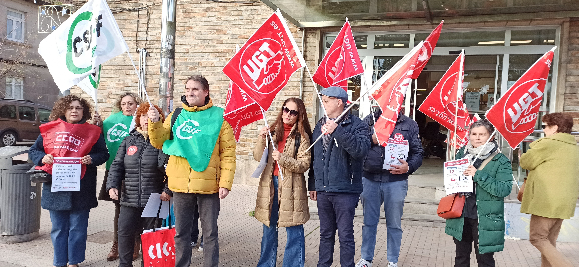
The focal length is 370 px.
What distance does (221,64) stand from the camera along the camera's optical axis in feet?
30.6

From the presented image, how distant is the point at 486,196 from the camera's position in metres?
3.31

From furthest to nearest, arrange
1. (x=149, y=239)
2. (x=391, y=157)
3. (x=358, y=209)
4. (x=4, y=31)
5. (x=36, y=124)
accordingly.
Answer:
(x=4, y=31) → (x=36, y=124) → (x=358, y=209) → (x=391, y=157) → (x=149, y=239)

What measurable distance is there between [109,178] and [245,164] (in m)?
5.46

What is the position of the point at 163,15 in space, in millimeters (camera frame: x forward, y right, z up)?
(4832, -1630, 1523)

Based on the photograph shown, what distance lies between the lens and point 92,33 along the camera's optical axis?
3850 mm

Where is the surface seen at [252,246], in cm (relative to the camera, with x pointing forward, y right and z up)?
(508, -50, -154)

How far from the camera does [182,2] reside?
31.7 feet

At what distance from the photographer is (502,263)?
477 cm

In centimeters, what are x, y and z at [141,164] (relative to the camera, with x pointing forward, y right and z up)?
(379, -150, -32)

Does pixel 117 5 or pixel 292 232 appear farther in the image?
pixel 117 5

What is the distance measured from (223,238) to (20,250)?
2.47 m

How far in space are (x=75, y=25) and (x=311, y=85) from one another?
571 cm

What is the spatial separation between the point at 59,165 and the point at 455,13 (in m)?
7.73

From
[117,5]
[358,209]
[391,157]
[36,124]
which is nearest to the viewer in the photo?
[391,157]

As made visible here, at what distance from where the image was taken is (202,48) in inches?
373

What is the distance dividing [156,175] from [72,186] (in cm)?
86

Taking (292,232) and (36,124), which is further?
(36,124)

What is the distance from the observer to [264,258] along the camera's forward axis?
3957 mm

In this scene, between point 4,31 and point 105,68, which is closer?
point 105,68

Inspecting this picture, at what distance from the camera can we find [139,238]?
4410 mm

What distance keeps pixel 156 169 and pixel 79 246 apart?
1.17m

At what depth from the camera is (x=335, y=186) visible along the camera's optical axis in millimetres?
3568
